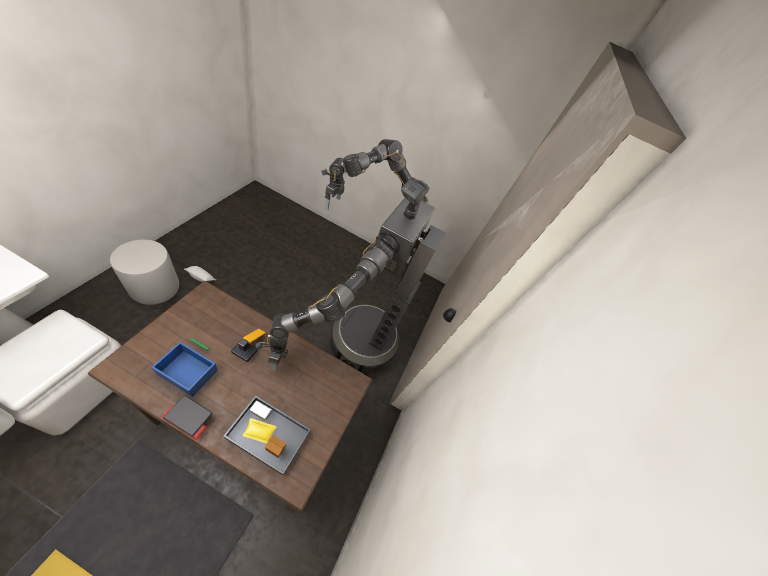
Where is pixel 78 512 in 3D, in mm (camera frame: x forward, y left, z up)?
(1627, 1592, -1170)

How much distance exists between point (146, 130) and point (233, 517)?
260.6 centimetres

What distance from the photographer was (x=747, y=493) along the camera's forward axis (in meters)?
0.315

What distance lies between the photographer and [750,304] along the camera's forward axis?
16.08 inches

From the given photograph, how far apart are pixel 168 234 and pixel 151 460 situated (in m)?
1.906

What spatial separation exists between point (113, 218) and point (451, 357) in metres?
2.627

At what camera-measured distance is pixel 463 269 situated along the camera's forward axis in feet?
8.033

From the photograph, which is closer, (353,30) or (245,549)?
(245,549)

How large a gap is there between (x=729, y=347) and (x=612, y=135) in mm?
670

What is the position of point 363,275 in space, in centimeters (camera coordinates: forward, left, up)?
(140.6, 9.2, 5.6)

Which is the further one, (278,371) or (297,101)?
(297,101)

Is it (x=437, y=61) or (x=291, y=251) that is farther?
(x=291, y=251)

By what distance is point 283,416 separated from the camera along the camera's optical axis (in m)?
1.443

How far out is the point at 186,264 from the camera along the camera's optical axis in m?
2.707

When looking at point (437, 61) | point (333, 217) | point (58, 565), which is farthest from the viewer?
point (333, 217)

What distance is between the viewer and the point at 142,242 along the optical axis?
228.3cm

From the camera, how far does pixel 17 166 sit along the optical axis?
5.592ft

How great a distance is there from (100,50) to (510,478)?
2.809 m

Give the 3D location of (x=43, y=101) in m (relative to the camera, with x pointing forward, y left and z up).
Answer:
(1.667, 1.818, 0.996)

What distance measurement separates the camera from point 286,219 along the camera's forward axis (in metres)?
3.352

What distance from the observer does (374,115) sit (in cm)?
253.3

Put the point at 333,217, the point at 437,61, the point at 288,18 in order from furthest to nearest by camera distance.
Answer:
1. the point at 333,217
2. the point at 288,18
3. the point at 437,61

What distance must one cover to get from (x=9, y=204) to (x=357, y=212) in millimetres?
2393
